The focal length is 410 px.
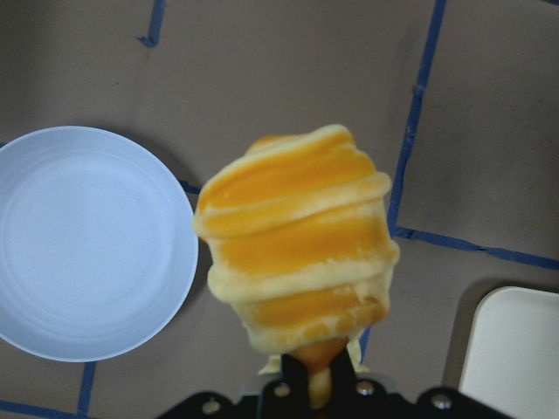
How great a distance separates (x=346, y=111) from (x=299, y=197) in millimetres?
266

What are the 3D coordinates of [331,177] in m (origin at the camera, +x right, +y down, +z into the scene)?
(0.016, -0.010, 0.126)

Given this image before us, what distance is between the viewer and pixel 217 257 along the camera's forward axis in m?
0.130

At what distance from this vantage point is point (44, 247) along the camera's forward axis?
36.5cm

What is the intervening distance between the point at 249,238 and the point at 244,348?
29.3 cm

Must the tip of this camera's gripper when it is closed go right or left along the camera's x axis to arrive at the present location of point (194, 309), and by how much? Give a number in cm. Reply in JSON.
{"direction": "left", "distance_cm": 9.4}

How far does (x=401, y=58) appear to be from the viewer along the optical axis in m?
0.366

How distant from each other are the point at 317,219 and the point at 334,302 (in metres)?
0.026

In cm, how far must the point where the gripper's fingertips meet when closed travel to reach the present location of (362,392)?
5.0

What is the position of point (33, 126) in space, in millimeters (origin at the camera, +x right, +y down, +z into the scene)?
(-219, -75, 359)

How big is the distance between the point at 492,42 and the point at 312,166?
0.333 meters

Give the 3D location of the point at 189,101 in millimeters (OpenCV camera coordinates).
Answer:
(-81, -97, 362)

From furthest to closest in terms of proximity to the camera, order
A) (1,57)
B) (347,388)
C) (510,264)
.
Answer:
(510,264)
(1,57)
(347,388)

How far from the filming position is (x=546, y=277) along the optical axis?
0.393m

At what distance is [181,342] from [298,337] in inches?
11.58

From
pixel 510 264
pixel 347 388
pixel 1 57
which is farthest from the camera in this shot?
pixel 510 264

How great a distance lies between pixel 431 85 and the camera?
36.9 centimetres

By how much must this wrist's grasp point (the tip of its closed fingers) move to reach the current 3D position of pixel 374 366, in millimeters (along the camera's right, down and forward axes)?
(79, 94, 234)

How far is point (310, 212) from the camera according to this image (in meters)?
0.122

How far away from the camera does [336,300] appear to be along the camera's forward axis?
12.5 cm

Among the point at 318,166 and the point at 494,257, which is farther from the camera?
the point at 494,257

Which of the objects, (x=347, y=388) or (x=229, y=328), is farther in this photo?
(x=229, y=328)

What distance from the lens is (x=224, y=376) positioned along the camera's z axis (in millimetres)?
390

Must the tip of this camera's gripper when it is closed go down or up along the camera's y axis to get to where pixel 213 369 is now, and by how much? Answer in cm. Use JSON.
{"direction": "down", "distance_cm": 9.5}

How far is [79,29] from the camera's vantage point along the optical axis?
0.351 metres

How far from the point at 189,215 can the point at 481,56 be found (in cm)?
30.0

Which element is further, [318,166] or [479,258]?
[479,258]
